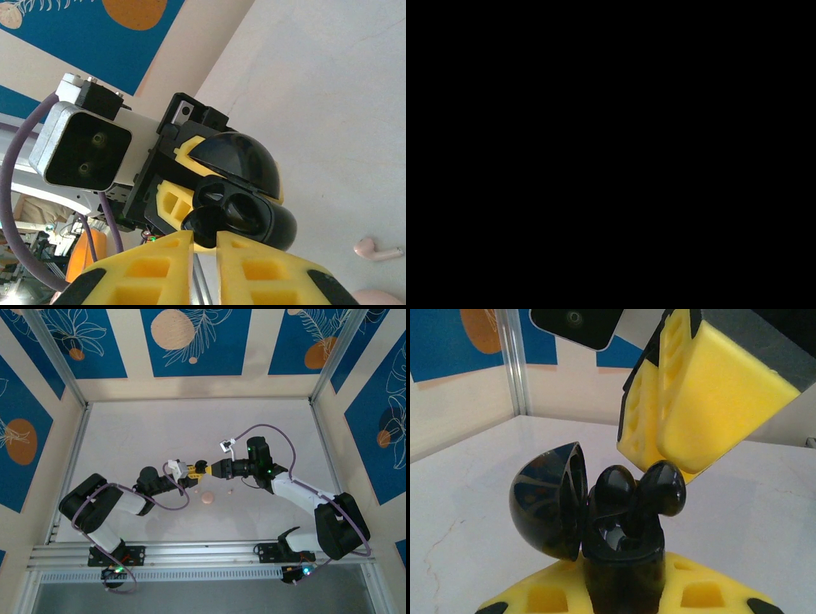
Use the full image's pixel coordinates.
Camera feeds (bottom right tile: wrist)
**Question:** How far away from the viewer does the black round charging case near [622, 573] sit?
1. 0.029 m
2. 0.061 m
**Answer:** 2

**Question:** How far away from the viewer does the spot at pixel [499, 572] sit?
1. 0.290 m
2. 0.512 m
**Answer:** 1

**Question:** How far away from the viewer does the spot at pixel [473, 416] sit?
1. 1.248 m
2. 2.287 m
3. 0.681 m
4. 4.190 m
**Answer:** 3

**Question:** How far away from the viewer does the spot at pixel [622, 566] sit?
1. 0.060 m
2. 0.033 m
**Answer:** 1

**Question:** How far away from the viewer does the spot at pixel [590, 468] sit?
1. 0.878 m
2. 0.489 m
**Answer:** 2

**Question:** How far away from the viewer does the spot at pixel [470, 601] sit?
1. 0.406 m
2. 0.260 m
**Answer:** 2

